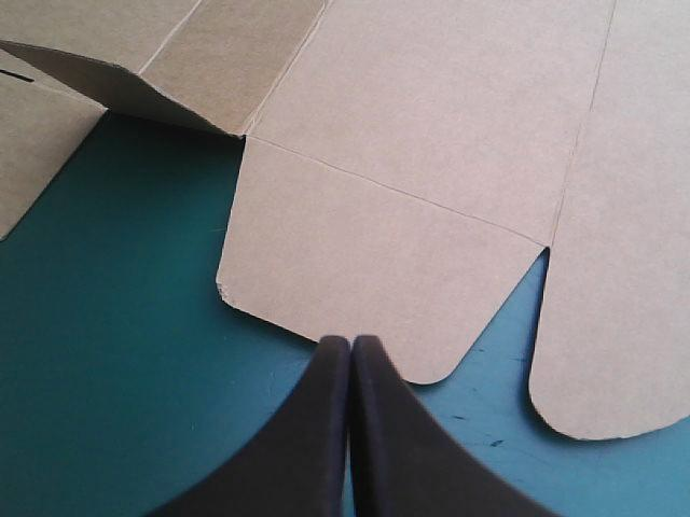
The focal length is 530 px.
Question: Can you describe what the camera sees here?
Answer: A creased piece of plain brown cardboard with rounded flaps lies on a dark teal surface. Part of it at the upper left is folded upward, while the rest lies mostly flat. A dark, tapered gripper reaches in from the bottom edge.

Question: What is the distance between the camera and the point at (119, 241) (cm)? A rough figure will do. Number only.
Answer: 29

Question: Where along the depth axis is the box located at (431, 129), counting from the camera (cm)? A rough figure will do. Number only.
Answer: 33

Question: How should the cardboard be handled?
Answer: Grip it gently by the edge of a flap and bend it only along its creases so it doesn't crumple or tear.

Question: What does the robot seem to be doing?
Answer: It seems to be folding or unfolding a flat cardboard box.

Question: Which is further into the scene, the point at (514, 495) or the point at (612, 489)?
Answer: point at (612, 489)

